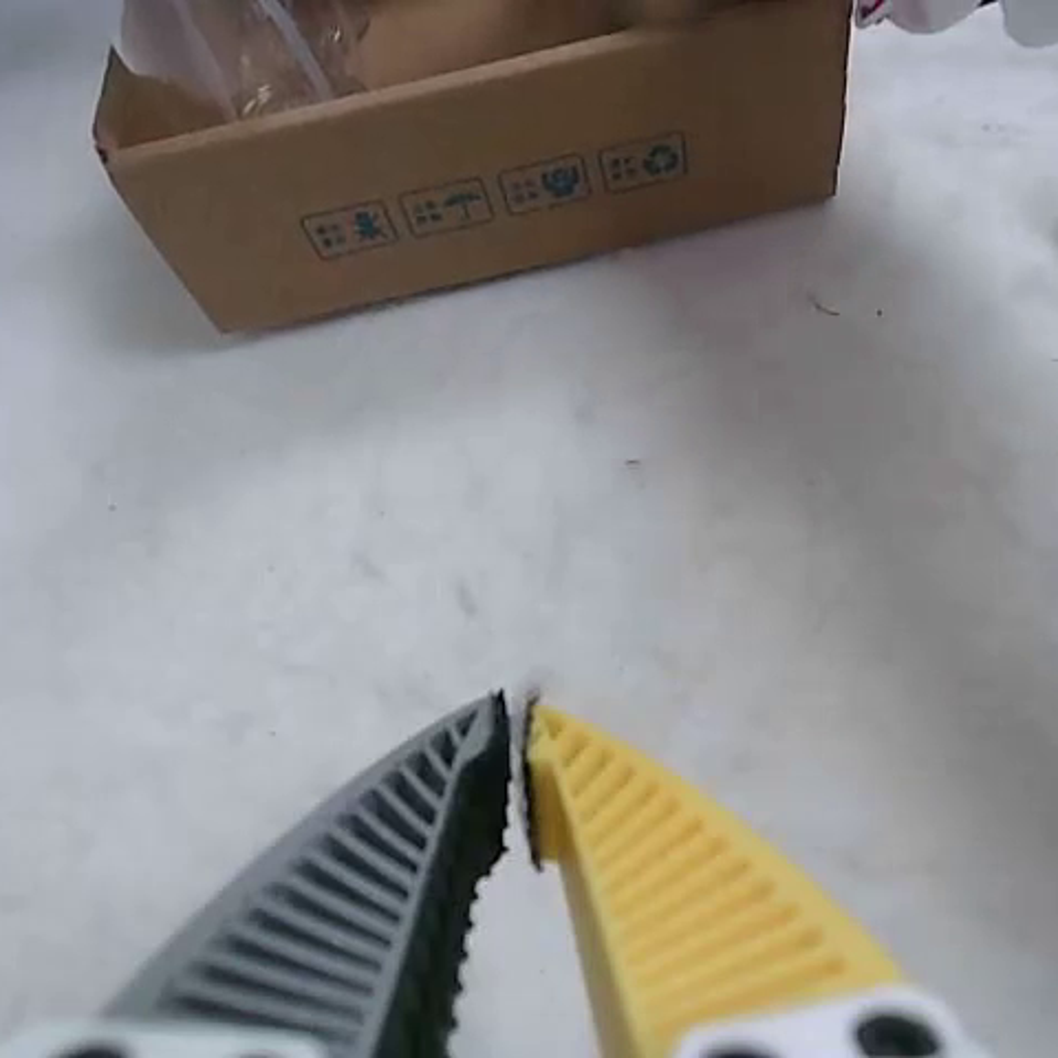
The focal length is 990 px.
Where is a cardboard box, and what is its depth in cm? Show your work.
Position in the image: (567, 153)
Opposite edges: (122, 197), (841, 136)
Size in pixels = sqrt((841 - 122)^2 + (197 - 136)^2) = 722 px
Actual size ≈ 17.5 cm
Depth = focal length * actual size / size in pixels = 990 * 17.5 / 722 = 24.0 cm
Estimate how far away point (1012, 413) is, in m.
0.21
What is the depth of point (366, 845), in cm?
10.4
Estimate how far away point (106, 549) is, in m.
0.26
